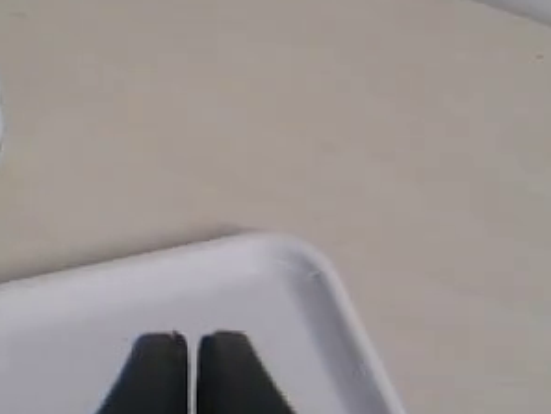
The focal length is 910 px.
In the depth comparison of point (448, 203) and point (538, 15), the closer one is point (448, 203).
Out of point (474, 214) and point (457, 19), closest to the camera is point (474, 214).
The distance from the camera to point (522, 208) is 458 mm.
